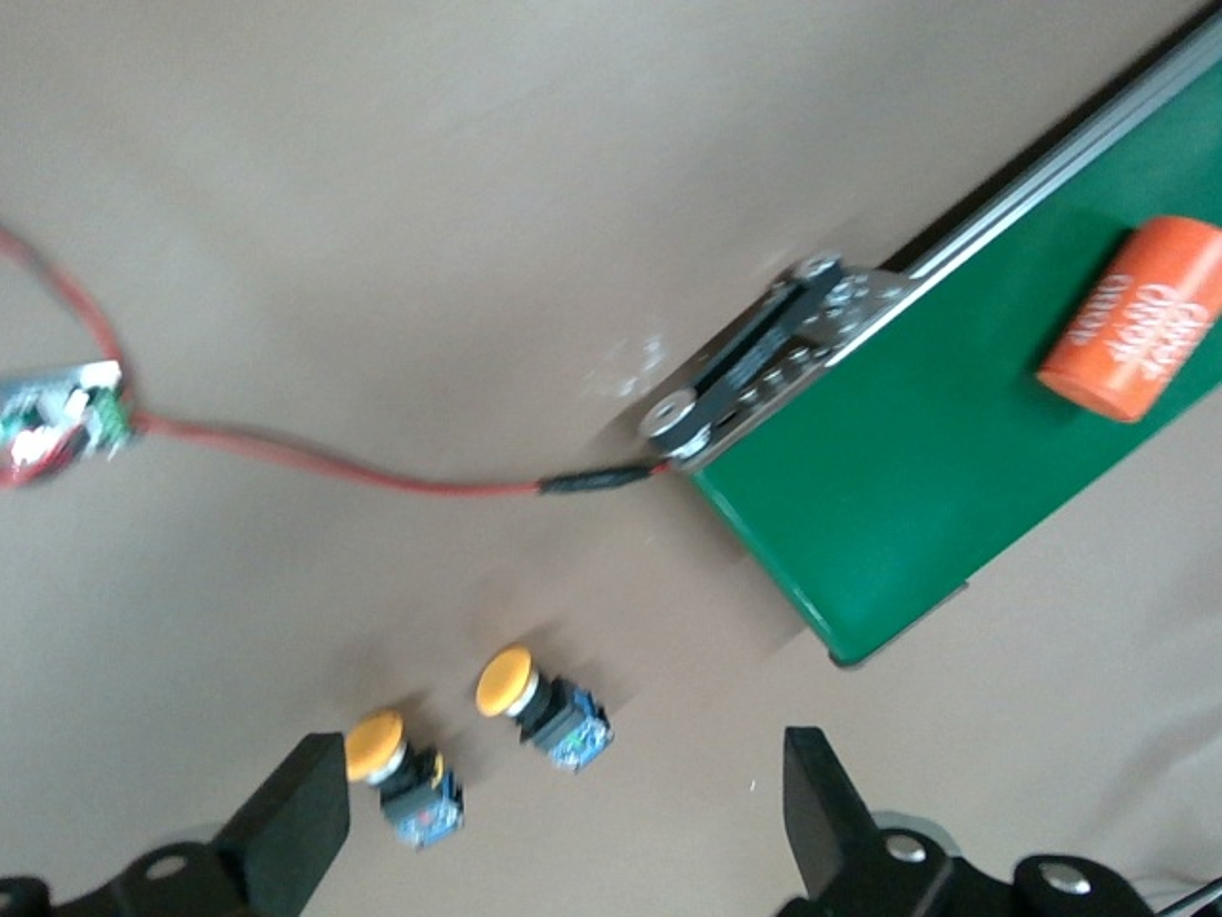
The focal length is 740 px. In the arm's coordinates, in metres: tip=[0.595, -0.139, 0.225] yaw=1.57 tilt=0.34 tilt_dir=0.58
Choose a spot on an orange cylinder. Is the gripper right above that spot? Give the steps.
Orange cylinder: pixel (1142, 319)
Spot straight below the gripper: (506, 425)
Gap right in the image ≈ 0.268 m
Gap up in the image ≈ 0.057 m
Image right, in the arm's axes = (cos(yaw), sin(yaw)) = (cos(1.57), sin(1.57)) = (0.001, 1.000)
Image up, in the arm's axes = (-sin(yaw), cos(yaw)) = (-1.000, 0.001)
Move = gap right * image right + gap up * image up = 0.268 * (0.001, 1.000) + 0.057 * (-1.000, 0.001) = (-0.057, 0.268) m
Goal = tip + move = (0.595, -0.139) + (-0.057, 0.268) = (0.538, 0.129) m
Length of the move = sqrt((-0.057)^2 + 0.268^2) = 0.274 m
Lined up (within 0.02 m)? 0.274 >= 0.02, so no
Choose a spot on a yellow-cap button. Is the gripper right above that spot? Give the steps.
Yellow-cap button: pixel (371, 746)
Spot straight below the gripper: (506, 425)
Gap right in the image ≈ -0.087 m
Gap up in the image ≈ -0.169 m
Image right, in the arm's axes = (cos(yaw), sin(yaw)) = (cos(1.57), sin(1.57)) = (0.001, 1.000)
Image up, in the arm's axes = (-sin(yaw), cos(yaw)) = (-1.000, 0.001)
Move = gap right * image right + gap up * image up = -0.087 * (0.001, 1.000) + (-0.169) * (-1.000, 0.001) = (0.169, -0.087) m
Goal = tip + move = (0.595, -0.139) + (0.169, -0.087) = (0.764, -0.226) m
Length of the move = sqrt(0.169^2 + (-0.087)^2) = 0.190 m
Lined up (within 0.02 m)? 0.190 >= 0.02, so no
